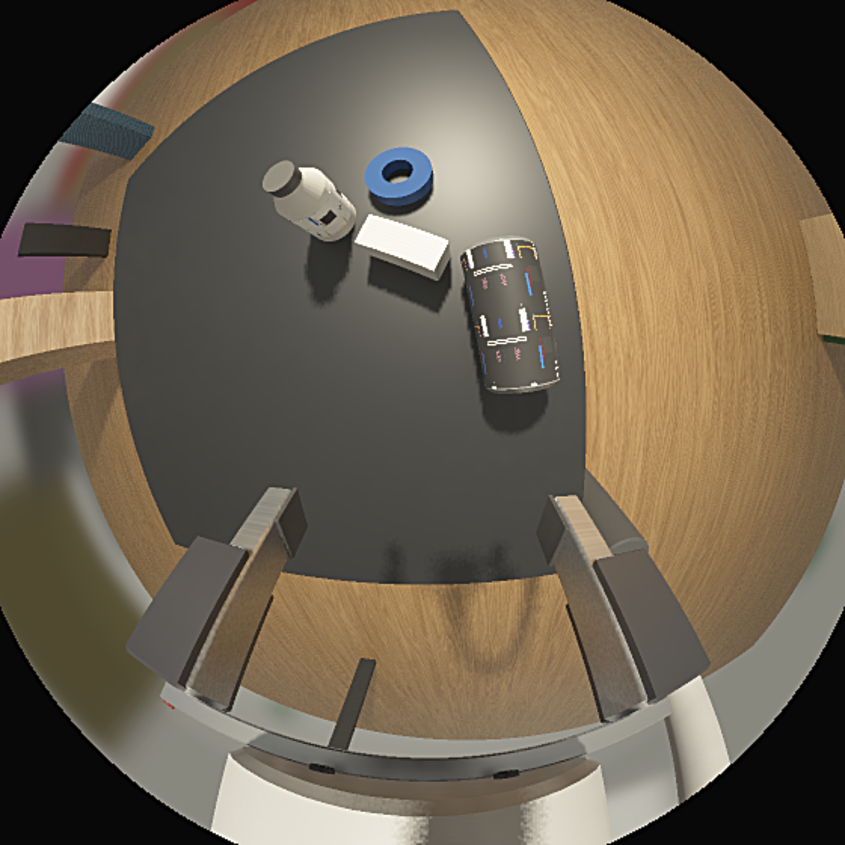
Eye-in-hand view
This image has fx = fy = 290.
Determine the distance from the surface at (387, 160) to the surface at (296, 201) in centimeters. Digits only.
11.5
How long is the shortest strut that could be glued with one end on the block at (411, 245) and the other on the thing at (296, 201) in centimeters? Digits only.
3.3
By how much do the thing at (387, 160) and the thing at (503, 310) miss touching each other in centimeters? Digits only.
8.7
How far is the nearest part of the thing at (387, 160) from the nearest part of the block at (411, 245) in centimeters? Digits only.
3.1
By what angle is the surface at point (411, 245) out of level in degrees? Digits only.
0
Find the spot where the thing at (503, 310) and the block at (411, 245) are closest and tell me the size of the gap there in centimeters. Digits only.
1.3
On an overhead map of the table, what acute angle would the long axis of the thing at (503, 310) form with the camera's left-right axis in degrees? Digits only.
79
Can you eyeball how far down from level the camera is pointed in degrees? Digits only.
72
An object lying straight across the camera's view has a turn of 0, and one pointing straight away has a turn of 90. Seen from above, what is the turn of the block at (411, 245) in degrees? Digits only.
25
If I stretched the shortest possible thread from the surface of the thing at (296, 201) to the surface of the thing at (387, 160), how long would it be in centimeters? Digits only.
2.4
